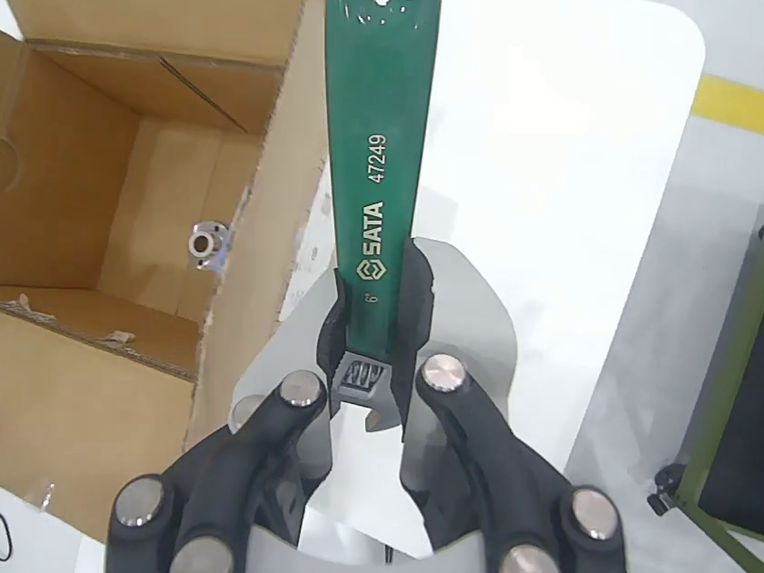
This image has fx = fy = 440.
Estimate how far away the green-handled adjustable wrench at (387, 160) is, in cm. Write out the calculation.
Real size ≈ 2.0 cm
Endpoints: (329, 156), (420, 163)
Apparent size = sqrt((420 - 329)^2 + (163 - 156)^2) = 91 px
Distance from the camera = focal length * real size / apparent size = 440 * 2.0 / 91 = 9.7 cm
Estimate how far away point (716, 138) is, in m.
0.962
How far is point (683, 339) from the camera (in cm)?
95.2
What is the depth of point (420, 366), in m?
0.088
